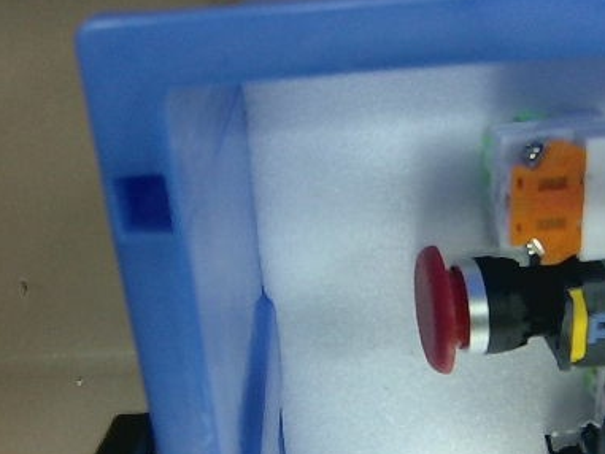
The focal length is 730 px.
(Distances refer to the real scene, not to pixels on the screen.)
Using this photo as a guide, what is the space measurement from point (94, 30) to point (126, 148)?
0.71 inches

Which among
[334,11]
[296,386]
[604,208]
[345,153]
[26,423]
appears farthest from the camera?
[26,423]

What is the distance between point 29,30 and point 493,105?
15.3 cm

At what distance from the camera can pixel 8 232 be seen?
27.0cm

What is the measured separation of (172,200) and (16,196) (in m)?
0.17

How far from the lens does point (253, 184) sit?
0.23m

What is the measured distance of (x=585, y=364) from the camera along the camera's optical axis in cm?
21.2

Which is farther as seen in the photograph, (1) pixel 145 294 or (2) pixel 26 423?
(2) pixel 26 423

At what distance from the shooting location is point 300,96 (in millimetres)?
219

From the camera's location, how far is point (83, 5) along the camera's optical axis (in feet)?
0.78

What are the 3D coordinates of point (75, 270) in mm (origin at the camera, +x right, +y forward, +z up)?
(-85, 276, -16)

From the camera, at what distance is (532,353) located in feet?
0.83

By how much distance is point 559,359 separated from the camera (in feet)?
0.70

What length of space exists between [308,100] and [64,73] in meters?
0.09

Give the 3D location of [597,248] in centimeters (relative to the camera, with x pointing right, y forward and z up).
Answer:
(8.2, 20.3, -0.6)

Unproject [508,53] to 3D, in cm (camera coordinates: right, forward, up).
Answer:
(3.0, 10.7, 2.6)

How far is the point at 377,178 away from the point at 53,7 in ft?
0.40

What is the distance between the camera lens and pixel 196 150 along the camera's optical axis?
133 millimetres

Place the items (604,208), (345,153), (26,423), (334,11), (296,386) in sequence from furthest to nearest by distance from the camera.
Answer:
1. (26,423)
2. (296,386)
3. (345,153)
4. (604,208)
5. (334,11)

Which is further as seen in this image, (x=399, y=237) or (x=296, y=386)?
(x=296, y=386)

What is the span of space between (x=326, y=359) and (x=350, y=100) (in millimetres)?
91

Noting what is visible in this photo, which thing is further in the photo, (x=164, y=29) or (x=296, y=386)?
(x=296, y=386)

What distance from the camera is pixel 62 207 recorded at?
26.7 centimetres
